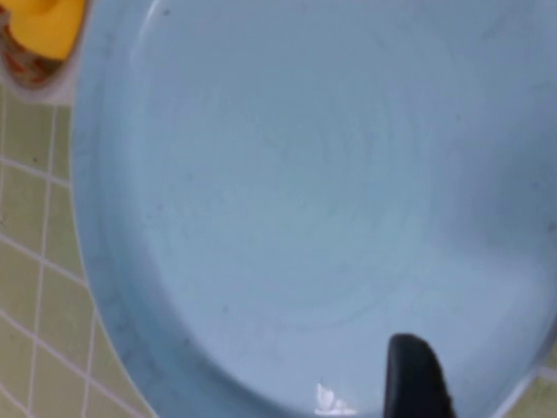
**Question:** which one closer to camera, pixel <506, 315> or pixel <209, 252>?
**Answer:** Pixel <506, 315>.

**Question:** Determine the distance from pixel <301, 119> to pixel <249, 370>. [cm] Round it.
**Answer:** Roughly 9 cm.

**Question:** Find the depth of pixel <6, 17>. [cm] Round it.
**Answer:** Roughly 29 cm.

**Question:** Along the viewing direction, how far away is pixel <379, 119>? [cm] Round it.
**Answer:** Roughly 18 cm.

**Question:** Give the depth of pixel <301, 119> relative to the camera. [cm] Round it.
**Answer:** Roughly 20 cm.

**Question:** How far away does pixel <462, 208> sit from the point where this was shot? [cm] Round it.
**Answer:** Roughly 17 cm.

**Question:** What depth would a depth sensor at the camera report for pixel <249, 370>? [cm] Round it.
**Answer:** Roughly 22 cm.

